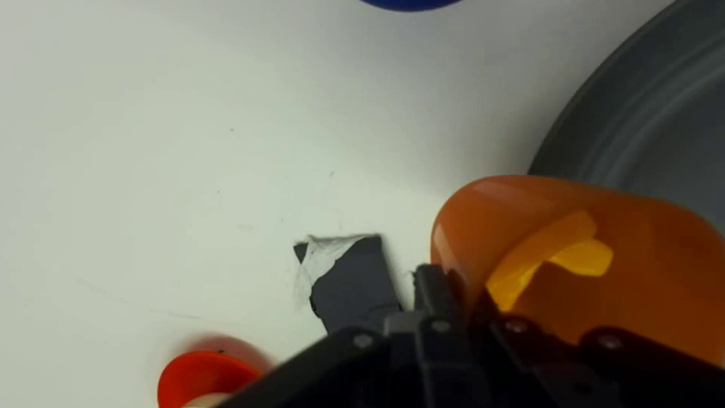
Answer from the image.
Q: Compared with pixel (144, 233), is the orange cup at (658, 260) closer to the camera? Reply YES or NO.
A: YES
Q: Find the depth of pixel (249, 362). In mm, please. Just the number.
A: 343
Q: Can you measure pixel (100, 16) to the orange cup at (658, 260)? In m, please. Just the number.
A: 0.299
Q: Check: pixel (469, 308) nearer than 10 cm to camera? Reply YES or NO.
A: NO
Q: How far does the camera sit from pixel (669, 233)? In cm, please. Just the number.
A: 16.6
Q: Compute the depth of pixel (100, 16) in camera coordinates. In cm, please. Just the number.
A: 31.1
